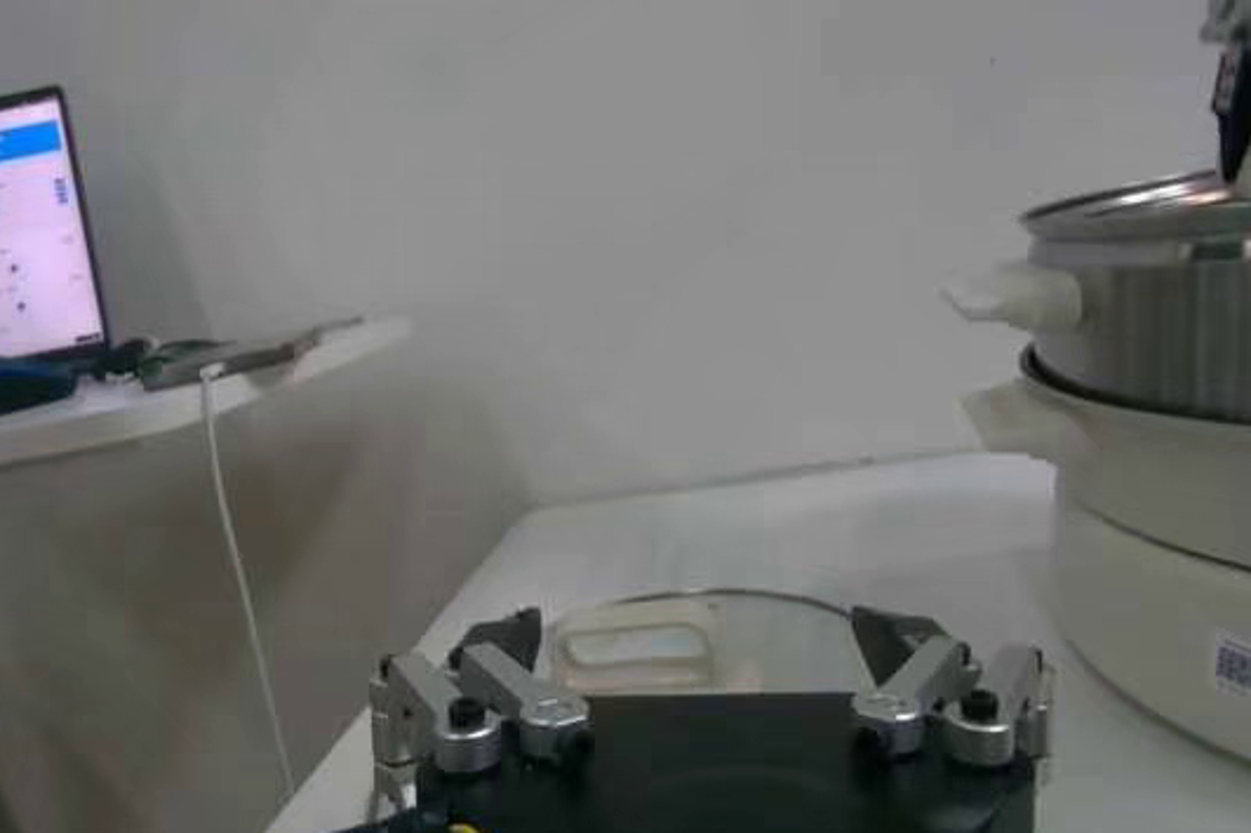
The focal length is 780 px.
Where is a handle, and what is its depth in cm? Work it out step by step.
Pixel: (1024, 295)
Endpoints: (962, 284), (1080, 304)
Size in the image = √((1080 − 962)² + (304 − 284)²) = 120 px
Real size ≈ 5.1 cm
Depth = focal length × real size ÷ size in the image = 780 × 5.1 ÷ 120 = 33.1 cm
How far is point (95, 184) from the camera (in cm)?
75.2
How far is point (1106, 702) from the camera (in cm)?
35.4
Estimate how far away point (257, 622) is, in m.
0.88
